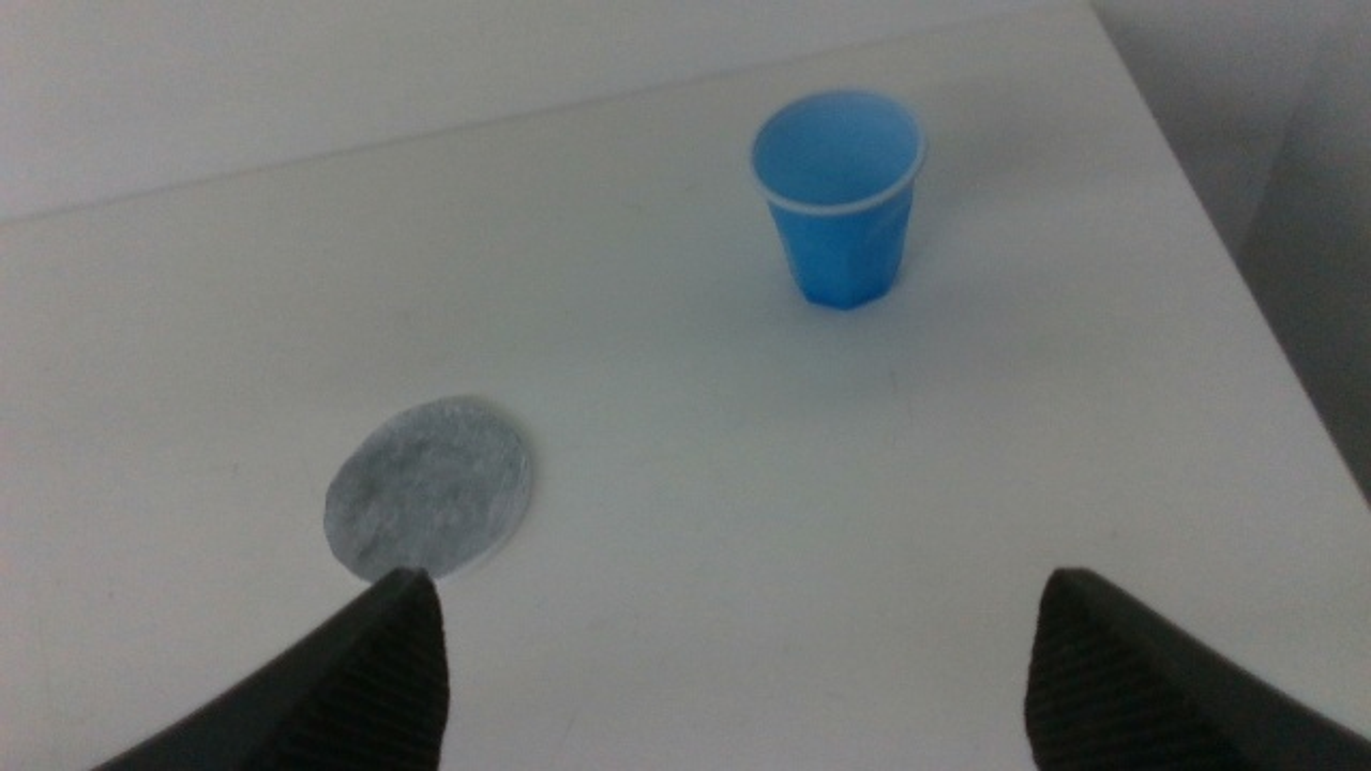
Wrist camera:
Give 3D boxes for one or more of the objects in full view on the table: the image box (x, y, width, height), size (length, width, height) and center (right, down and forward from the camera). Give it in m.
blue cup: [752, 90, 176, 218], [0.067, 0.065, 0.076], [0.067, -0.072, 0.417] m

